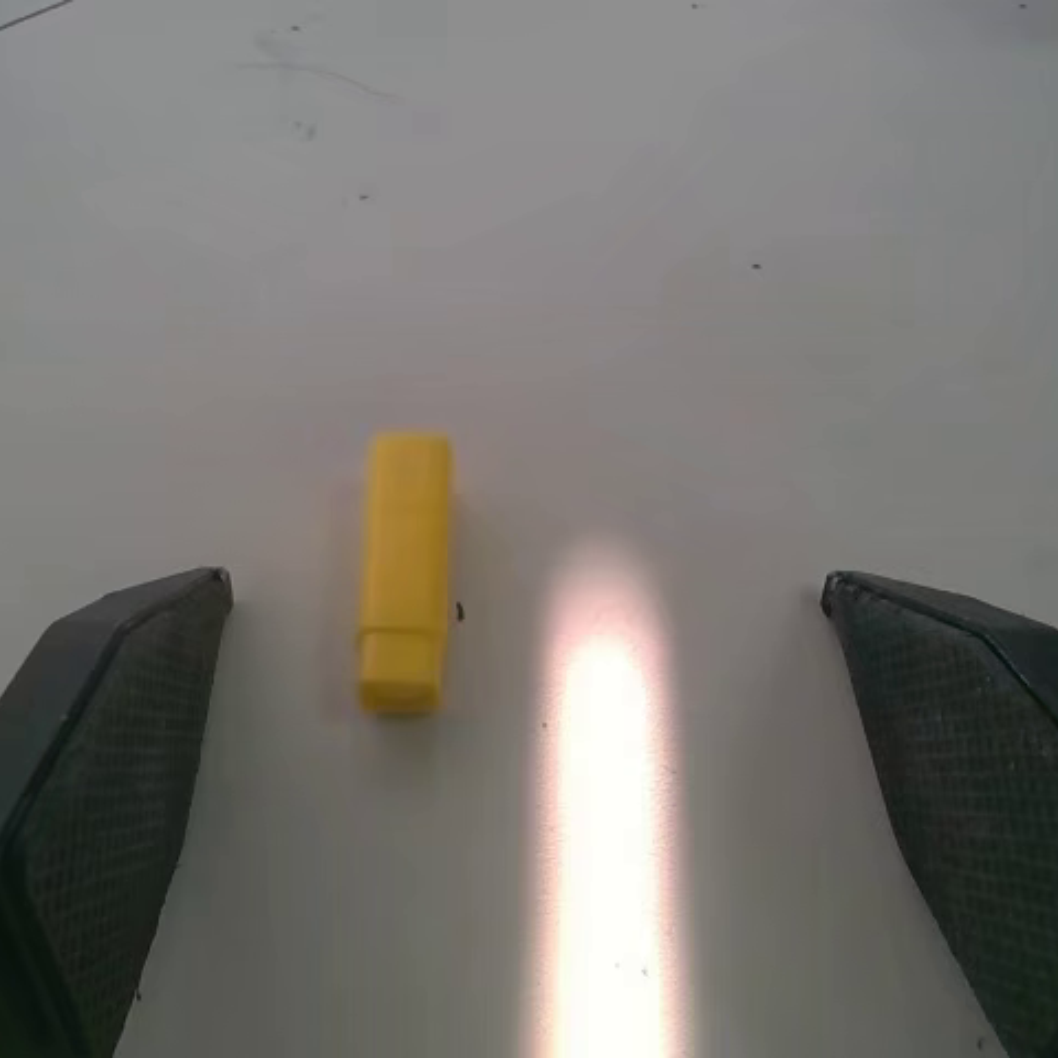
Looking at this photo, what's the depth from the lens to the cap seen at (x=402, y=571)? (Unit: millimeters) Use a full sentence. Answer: The cap seen at (x=402, y=571) is at a depth of 98 mm.
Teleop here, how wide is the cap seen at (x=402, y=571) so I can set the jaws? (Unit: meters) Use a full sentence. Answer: To fit around the cap seen at (x=402, y=571), the fingers should spread 0.01 m.
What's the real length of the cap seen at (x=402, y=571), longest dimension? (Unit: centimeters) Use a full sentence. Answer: A ruler laid along the cap seen at (x=402, y=571) would read about 3 cm.
